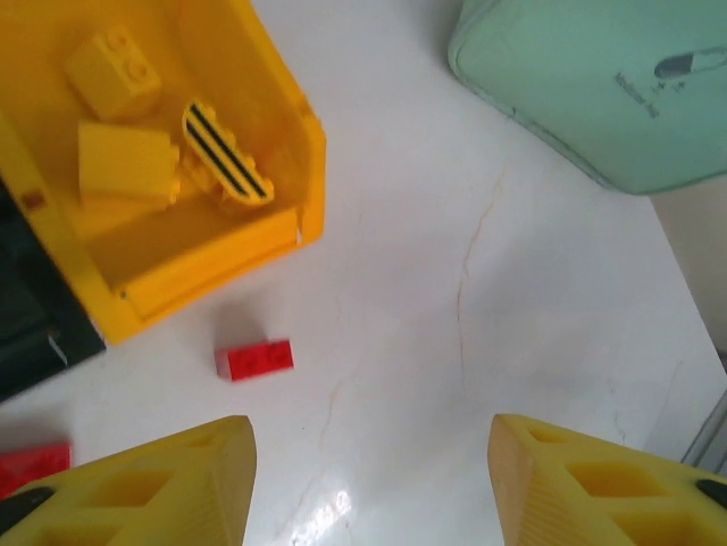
Which object is closer to the gripper's fingertips in 3D space, the red lego seen at (31, 461) or the mint-green case seen at (569, 80)?
Options: the mint-green case | the red lego

the red lego

For reaching the red lego seen at (31, 461), does the yellow container seen at (205, 256) go up or down in the picture?
Options: up | down

down

Locate the yellow container seen at (205, 256) first; is the mint-green case seen at (569, 80) on its left or right side in the image?
Options: left | right

right

To get to the yellow container seen at (205, 256), which way along the depth axis does the mint-green case seen at (569, 80) move, closer to the camera or farther from it?
Options: farther | closer

closer

